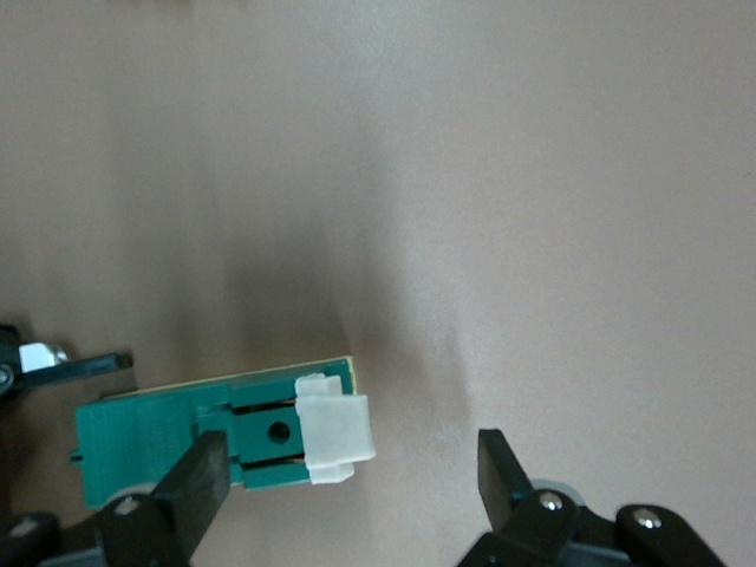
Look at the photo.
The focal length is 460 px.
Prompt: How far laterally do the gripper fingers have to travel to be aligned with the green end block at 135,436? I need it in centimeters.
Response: 9.4 cm to the left, more or less.

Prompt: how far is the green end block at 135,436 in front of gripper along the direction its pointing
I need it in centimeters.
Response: Close to 3.0 cm.

